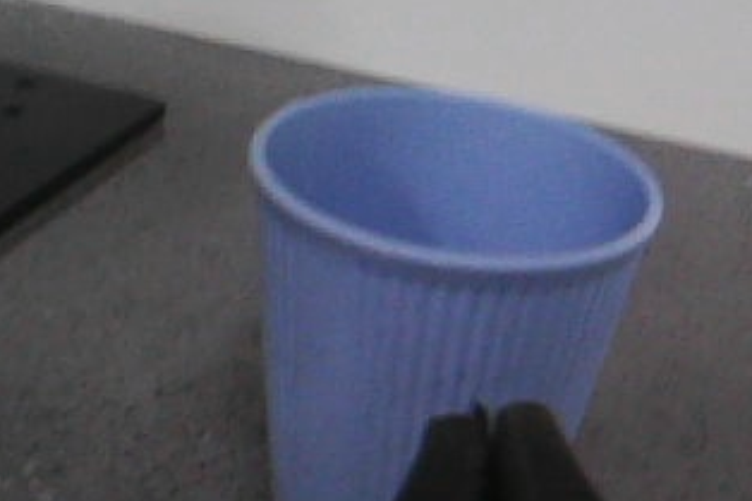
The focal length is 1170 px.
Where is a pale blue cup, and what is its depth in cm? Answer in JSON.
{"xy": [396, 192], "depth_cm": 26.1}
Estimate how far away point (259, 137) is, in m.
0.235
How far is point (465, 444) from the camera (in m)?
0.104
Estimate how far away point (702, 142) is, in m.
0.568
